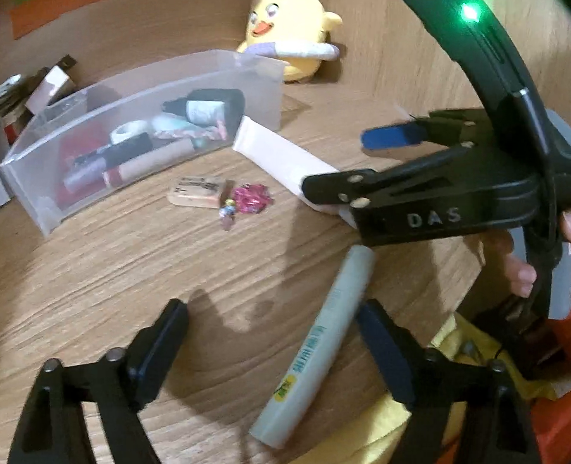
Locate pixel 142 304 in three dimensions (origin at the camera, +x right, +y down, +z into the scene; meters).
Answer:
(-0.078, 0.040, 0.119)

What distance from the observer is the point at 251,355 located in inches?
4.21

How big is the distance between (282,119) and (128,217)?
0.648ft

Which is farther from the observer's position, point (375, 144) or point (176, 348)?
point (375, 144)

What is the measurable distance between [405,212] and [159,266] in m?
0.132

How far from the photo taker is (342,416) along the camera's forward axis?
0.290 feet

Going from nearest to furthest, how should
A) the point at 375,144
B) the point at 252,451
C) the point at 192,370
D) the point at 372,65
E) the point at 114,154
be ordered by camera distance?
1. the point at 252,451
2. the point at 192,370
3. the point at 114,154
4. the point at 375,144
5. the point at 372,65

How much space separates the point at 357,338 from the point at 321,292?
0.103ft

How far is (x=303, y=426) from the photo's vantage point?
8.6 centimetres

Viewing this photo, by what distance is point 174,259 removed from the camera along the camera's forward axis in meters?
0.140

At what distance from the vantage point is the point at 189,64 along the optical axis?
266mm

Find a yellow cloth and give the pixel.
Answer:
(357, 456)

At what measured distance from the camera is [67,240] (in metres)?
0.143

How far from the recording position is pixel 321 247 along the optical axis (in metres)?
0.151

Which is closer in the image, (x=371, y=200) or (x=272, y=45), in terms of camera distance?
(x=371, y=200)

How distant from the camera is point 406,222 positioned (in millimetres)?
88

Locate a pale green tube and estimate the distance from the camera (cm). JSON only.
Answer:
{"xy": [316, 345], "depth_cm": 9.9}

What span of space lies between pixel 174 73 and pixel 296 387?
1.159 ft

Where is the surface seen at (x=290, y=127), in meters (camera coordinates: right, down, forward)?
(0.006, -0.112, 0.258)
